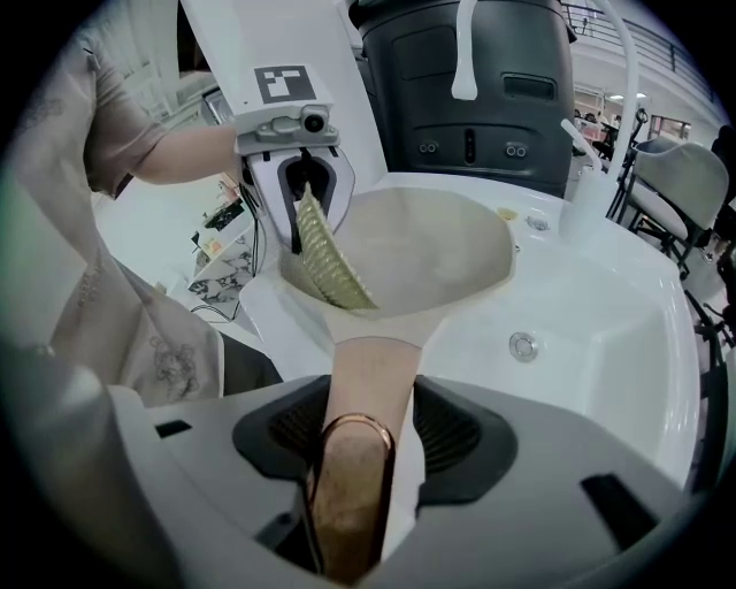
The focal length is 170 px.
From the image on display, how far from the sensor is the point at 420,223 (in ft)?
0.985

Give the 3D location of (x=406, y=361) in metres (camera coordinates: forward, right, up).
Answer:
(0.104, 0.022, -0.044)

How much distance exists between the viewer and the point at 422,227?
29.9 centimetres

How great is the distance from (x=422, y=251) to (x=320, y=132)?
9.01 inches

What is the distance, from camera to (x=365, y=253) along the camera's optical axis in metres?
0.303

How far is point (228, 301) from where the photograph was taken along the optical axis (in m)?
0.542

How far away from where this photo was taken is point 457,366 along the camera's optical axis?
0.165m

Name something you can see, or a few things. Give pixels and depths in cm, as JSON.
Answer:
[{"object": "scrubber", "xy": [329, 266], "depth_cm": 11.1}]

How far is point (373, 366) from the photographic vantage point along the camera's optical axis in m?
0.104

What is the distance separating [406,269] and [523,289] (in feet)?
0.572

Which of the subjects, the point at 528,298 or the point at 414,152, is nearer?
the point at 528,298

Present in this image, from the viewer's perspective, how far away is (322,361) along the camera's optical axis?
185 mm

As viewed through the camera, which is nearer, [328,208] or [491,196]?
[328,208]

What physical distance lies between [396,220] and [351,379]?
28.9cm

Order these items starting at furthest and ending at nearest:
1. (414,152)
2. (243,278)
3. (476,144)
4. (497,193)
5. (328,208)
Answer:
(243,278) > (414,152) > (476,144) > (497,193) > (328,208)

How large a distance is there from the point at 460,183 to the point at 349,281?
35.4 cm

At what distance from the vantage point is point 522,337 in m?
0.156

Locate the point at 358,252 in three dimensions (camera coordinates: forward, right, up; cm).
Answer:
(30.2, -2.3, 7.1)
